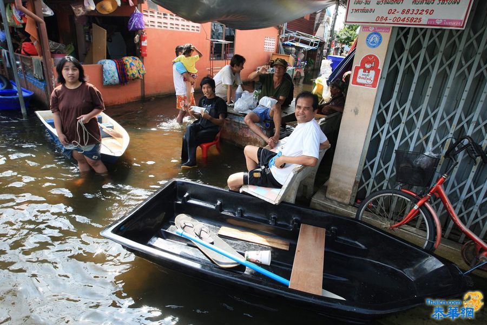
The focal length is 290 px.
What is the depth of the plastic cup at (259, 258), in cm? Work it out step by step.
Edge pixels: (244, 257), (271, 257)
True size ≈ 24.4 cm
Size in pixels = 271 - 244 = 27 px
Distance from the camera = focal length · true size / size in pixels = 290 · 24.4 / 27 = 262.1 cm
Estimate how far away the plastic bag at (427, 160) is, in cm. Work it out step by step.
Edge pixels: (413, 161), (439, 158)
True size ≈ 24.2 cm
Size in pixels = √((439 - 413)² + (161 - 158)²) = 26 px
Distance from the camera = focal length · true size / size in pixels = 290 · 24.2 / 26 = 269.9 cm
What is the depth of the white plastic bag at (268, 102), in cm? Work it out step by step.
Edge pixels: (259, 100), (275, 103)
True size ≈ 29.3 cm
Size in pixels = √((275 - 259)² + (103 - 100)²) = 16 px
Distance from the camera = focal length · true size / size in pixels = 290 · 29.3 / 16 = 531.1 cm
